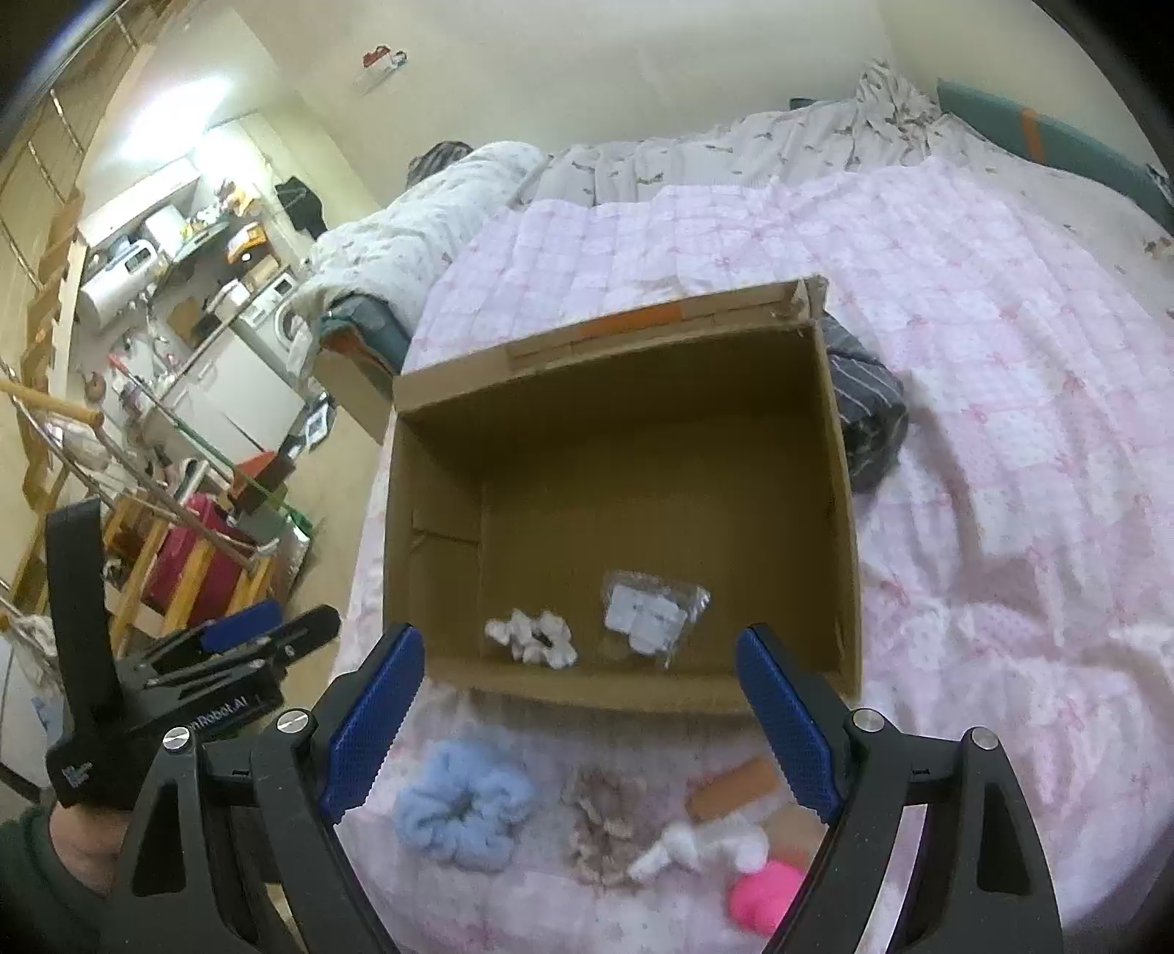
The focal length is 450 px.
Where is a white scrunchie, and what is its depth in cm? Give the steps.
Position in the image: (533, 637)
Edges: (484, 627), (572, 644)
Span in pixels = √((572 − 484)² + (644 − 627)²) = 90 px
Actual span ≈ 6.3 cm
Depth = focal length × actual span ÷ span in pixels = 450 × 6.3 ÷ 90 = 31.5 cm
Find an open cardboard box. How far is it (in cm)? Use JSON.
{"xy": [441, 514], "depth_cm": 33.6}
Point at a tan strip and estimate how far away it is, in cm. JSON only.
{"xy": [734, 789], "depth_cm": 20.6}
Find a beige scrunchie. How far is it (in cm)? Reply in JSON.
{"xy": [606, 823], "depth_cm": 21.8}
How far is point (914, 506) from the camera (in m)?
0.260
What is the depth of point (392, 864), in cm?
23.7
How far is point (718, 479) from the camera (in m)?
0.297
